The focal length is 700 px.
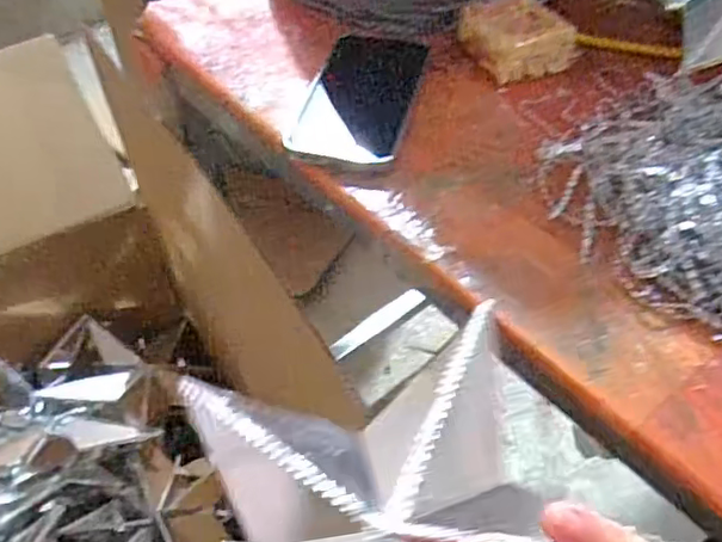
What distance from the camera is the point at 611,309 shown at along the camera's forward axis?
0.386 metres

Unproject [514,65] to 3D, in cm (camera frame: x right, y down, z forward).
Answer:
(11.4, -15.2, 51.6)

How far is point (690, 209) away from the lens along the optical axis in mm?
378

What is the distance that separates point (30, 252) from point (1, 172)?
0.191m

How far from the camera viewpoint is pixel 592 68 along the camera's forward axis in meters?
0.531

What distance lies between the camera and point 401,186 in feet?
1.499

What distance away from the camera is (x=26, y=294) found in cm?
99.3

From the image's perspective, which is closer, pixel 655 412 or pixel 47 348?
pixel 655 412

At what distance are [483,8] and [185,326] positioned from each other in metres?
0.708

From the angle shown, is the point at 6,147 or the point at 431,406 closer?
the point at 431,406

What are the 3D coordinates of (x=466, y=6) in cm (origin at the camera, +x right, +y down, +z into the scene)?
(8.5, -21.4, 56.7)

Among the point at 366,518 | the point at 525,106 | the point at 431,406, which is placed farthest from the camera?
the point at 525,106

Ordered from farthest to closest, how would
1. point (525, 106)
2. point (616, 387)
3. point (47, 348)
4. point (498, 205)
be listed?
point (47, 348)
point (525, 106)
point (498, 205)
point (616, 387)

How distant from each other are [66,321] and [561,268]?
833 millimetres

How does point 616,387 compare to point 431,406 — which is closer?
point 431,406

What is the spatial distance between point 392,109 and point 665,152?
7.36 inches

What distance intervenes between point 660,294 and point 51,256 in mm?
868

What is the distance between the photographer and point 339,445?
1.042 ft

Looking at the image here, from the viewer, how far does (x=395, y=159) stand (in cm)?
47.2

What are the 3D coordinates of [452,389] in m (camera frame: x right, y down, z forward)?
(0.043, 0.055, 0.325)

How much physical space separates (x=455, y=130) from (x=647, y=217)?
151 millimetres

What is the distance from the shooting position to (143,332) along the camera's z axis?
106.8cm

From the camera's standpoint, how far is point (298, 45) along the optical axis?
22.44 inches
